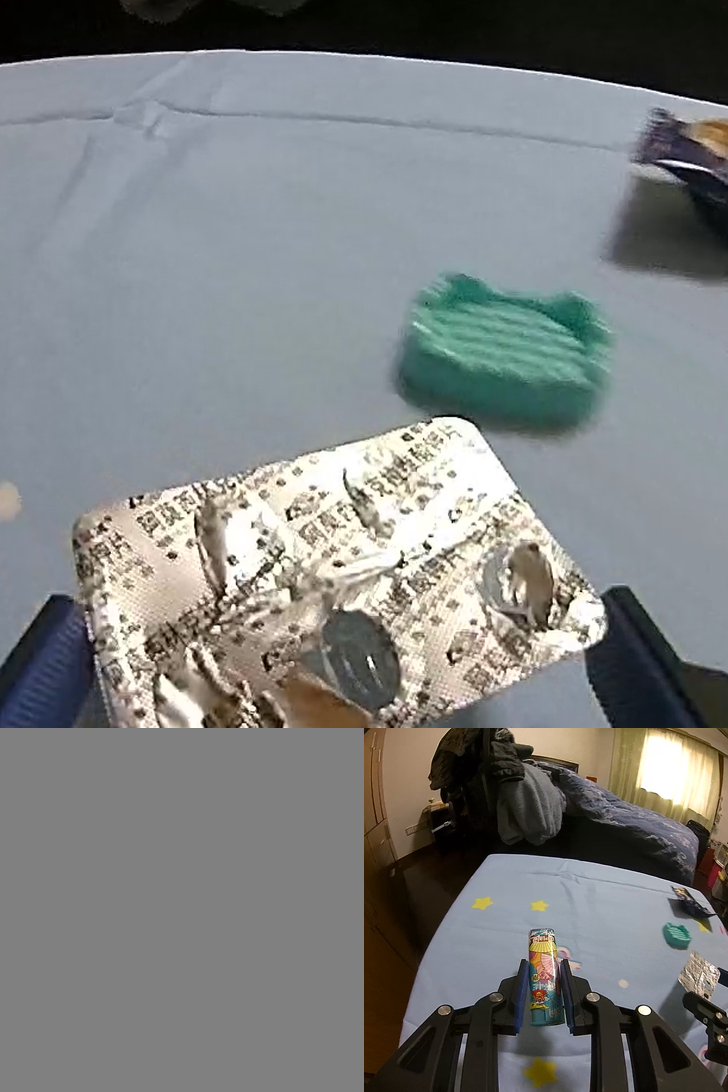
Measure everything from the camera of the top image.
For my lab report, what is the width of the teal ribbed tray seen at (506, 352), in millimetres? Approximately 53 millimetres
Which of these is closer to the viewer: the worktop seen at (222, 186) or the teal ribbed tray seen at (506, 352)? The teal ribbed tray
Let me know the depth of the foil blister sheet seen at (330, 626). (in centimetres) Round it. Approximately 11 centimetres
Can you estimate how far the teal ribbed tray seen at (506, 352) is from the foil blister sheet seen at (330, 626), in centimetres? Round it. Approximately 9 centimetres
